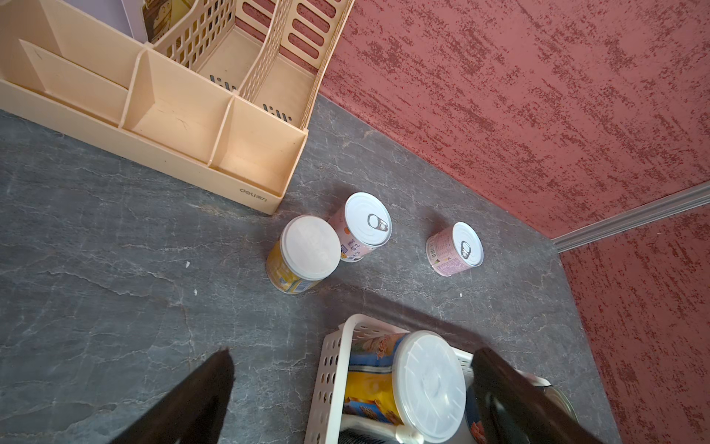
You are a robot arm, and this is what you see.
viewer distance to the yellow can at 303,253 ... 25 cm.
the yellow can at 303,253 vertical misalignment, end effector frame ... 5 cm down.
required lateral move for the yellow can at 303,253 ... Left.
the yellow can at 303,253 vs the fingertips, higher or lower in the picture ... Higher.
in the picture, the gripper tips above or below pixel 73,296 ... Below.
